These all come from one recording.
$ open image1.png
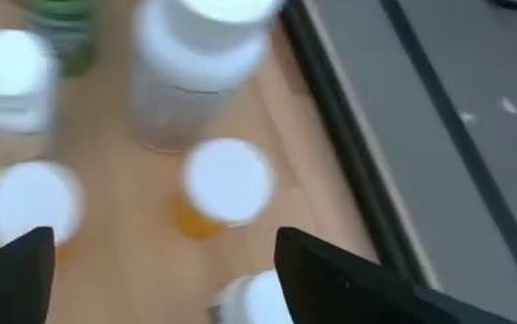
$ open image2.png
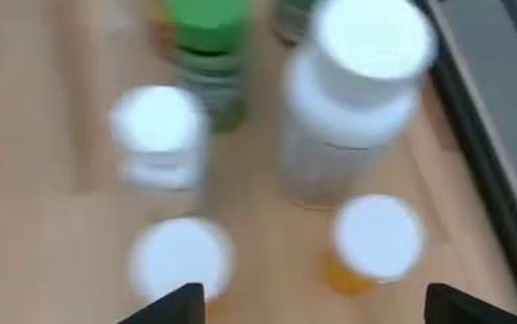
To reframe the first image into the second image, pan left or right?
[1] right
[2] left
2
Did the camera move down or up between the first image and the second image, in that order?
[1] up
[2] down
1
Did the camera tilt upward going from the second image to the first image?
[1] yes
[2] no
2
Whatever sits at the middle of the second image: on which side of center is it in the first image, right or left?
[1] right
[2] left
2
